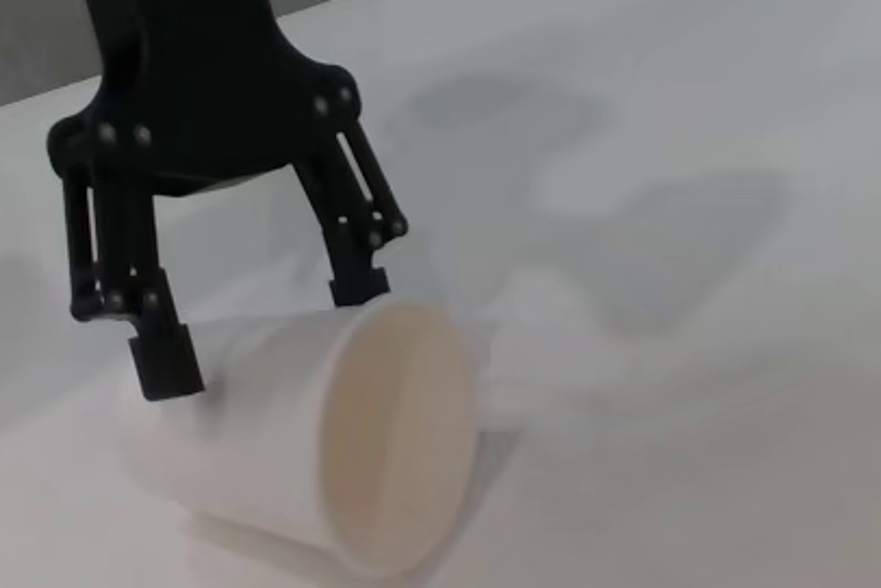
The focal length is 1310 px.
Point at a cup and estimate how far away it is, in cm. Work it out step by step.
Position in the image: (346, 437)
Edges: (261, 529), (347, 309)
Apparent span = sqrt((347 - 261)^2 + (529 - 309)^2) = 236 px
Physical span: about 6.1 cm
Depth = focal length * physical span / apparent span = 1310 * 6.1 / 236 = 33.9 cm
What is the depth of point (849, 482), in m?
0.355
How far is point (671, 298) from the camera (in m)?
0.440
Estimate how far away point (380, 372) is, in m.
0.360
